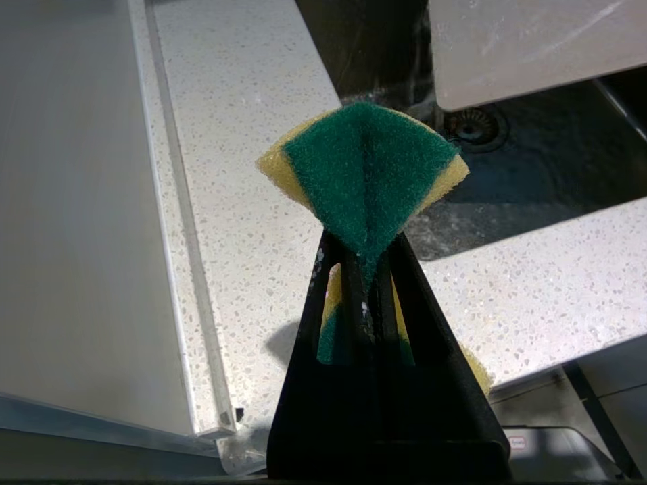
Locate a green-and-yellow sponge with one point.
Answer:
[363, 175]

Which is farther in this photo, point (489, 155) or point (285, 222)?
point (489, 155)

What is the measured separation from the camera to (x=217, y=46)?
1.537 ft

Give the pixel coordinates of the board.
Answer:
[566,46]

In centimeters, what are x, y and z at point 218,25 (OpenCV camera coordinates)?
(-11.6, -24.0, 48.6)

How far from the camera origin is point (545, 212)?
62.0 centimetres

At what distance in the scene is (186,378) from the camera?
0.269 meters

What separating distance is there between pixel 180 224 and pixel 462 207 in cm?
43.3

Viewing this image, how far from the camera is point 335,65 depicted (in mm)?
667

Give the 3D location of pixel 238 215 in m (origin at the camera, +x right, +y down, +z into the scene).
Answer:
(-0.070, -0.022, 0.363)

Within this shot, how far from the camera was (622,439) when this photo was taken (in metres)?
0.912

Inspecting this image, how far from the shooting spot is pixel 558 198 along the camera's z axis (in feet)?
2.069

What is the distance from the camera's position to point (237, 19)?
489 mm

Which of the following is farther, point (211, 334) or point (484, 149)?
point (484, 149)

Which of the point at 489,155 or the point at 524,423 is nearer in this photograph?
the point at 489,155

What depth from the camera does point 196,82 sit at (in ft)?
1.451

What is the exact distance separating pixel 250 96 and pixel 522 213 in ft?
1.354

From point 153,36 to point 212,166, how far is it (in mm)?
170

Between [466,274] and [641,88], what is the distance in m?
0.582
